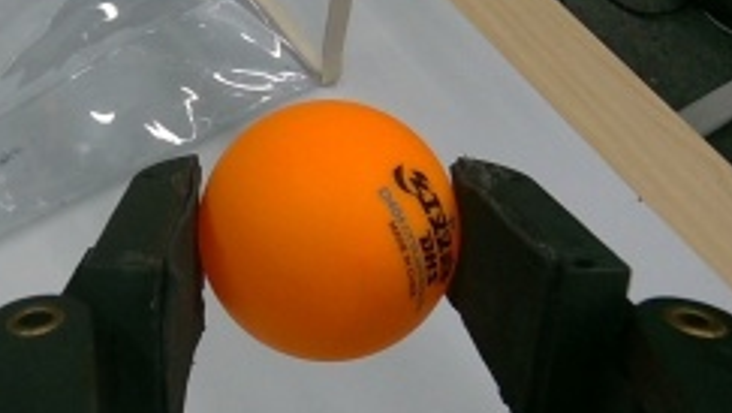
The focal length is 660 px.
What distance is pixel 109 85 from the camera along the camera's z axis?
0.979 feet

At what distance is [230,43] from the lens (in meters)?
0.332

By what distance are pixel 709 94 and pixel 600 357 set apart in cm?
150.8

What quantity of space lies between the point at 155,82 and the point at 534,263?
0.271 meters

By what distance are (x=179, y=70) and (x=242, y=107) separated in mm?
37

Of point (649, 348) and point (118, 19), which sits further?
point (118, 19)

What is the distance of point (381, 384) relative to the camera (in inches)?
10.60

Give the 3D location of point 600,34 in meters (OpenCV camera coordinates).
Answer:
(0.494, -0.369, 1.462)

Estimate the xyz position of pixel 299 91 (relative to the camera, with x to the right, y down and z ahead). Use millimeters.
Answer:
(-34, -58, 330)

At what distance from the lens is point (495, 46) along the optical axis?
416 mm

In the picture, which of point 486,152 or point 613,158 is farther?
point 613,158

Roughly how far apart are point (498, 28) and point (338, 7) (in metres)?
0.160

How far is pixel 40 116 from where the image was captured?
0.279 metres

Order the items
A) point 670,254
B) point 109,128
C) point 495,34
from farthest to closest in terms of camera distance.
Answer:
point 495,34 > point 670,254 > point 109,128

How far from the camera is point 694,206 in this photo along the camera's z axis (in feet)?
1.304

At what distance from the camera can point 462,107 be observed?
0.356m

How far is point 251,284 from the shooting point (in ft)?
0.253

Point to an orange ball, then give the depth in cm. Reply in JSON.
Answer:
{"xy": [329, 227], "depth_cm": 7.2}
